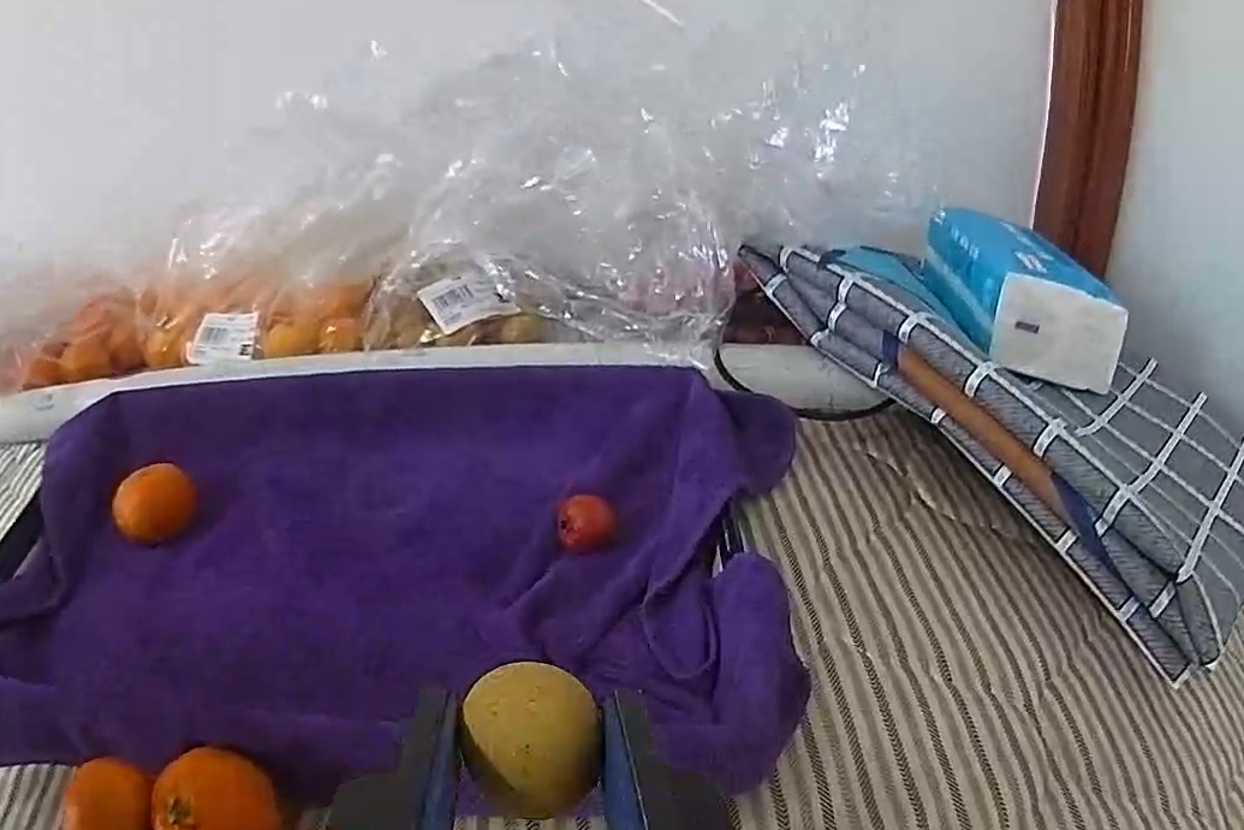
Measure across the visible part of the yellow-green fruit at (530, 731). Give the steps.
Real size ≈ 2.5 cm
Edge pixels: (530, 662), (530, 817)
Size in pixels = 817 - 662 = 155 px
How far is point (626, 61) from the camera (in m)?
0.31
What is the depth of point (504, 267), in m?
0.39
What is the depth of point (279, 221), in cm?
44.9
